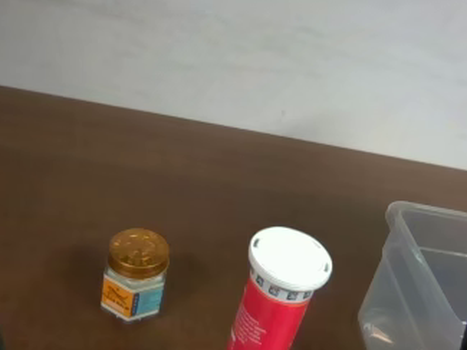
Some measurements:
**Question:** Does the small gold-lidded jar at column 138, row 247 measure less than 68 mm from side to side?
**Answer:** yes

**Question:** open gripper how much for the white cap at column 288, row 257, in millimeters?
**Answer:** 32 mm

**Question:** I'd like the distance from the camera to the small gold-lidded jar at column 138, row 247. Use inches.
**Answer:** 11.7 in

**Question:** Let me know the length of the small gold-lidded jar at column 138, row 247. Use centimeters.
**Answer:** 6.1 cm

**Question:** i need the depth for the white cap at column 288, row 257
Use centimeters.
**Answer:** 18.0 cm

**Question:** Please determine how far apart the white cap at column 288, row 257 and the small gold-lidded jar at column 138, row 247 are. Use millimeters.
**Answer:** 145 mm

